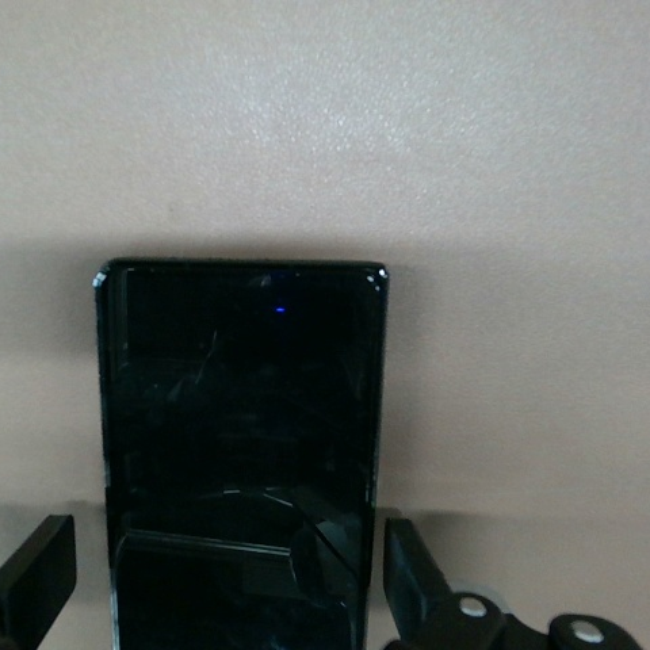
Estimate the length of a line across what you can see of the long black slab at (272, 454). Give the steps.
Real span ≈ 6.9 cm
Opposite edges: (103, 454), (377, 454)
Span in pixels = 377 − 103 = 274 px
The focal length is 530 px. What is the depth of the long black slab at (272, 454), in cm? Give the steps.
Depth = focal length × real span / span in pixels = 530 × 6.9 / 274 = 13.3 cm
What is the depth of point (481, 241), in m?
0.130
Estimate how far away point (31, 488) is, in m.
0.151
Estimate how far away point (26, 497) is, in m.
0.152
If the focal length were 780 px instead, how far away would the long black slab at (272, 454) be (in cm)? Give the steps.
Depth = focal length × real span / span in pixels = 780 × 6.9 / 274 = 19.6 cm
